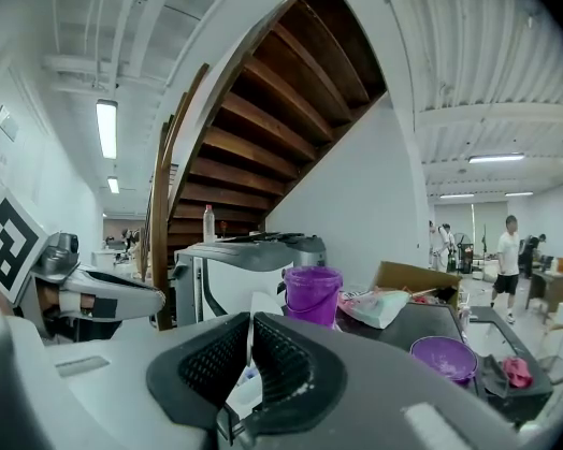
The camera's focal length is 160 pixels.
The point at [387, 284] is at a depth of 96.8 centimeters.
Measured from the camera, the point at [118, 256] is 286.8 centimeters away.
Along the camera's viewing axis, the point at [254, 127] is 109.5 centimeters out.
From the point at [316, 151] to the point at [118, 256] it is 489.8 centimeters.
From the camera's viewpoint, the farther of the point at [222, 87] and the point at [249, 194] is the point at [249, 194].
The Euclidean distance from the point at [222, 87] to the point at [387, 284] measures 157.2 centimeters.
A straight line from the point at [201, 328] to the point at [254, 127] would be 129.7 centimeters long.
